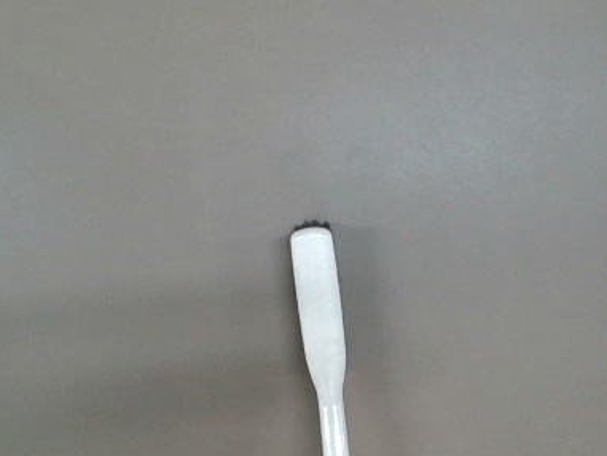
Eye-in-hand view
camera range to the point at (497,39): 58 cm.
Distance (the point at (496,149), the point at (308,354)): 27 cm.
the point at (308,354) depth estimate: 57 cm.
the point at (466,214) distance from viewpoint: 59 cm.
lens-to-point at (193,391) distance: 62 cm.
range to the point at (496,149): 59 cm.
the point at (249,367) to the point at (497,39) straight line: 40 cm.
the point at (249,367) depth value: 61 cm.
